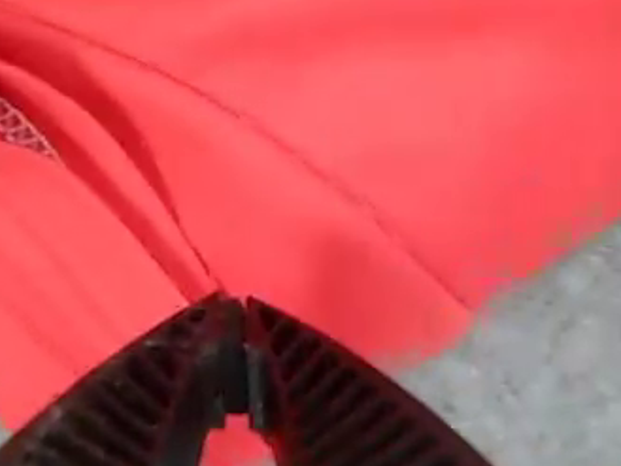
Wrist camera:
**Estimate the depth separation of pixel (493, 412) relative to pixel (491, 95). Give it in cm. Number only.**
3.5

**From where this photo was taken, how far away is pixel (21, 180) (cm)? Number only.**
15.6

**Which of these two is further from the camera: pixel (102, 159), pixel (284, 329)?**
pixel (102, 159)

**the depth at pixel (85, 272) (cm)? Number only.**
16.3

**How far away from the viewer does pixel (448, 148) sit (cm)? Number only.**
17.0

